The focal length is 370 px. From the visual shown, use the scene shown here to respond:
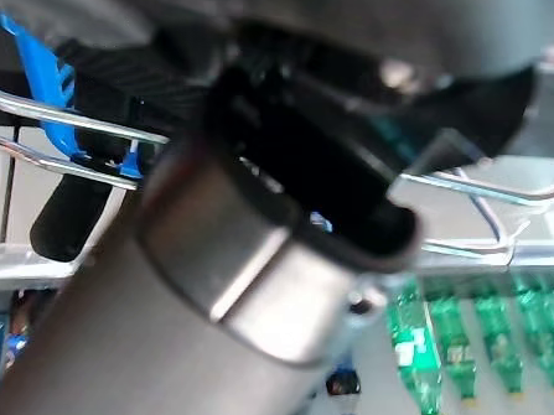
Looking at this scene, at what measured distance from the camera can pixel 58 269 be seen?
1.300ft

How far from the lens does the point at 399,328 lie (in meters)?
0.511

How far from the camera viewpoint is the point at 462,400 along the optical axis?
0.704m

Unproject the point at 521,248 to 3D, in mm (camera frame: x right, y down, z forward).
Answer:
(361, 63, 584)

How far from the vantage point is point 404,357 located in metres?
0.499

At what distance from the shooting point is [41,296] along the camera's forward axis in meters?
0.409

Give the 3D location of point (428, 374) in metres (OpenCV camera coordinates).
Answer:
(0.200, 0.221, 0.492)

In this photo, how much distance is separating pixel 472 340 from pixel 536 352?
4.87 inches

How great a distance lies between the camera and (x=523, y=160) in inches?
36.51

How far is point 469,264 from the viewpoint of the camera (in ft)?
1.810

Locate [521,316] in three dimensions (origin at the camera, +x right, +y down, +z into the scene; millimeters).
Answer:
(507, 229, 802)

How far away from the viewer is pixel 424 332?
0.510m

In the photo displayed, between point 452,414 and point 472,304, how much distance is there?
0.749ft

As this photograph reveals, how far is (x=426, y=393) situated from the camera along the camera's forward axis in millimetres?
490
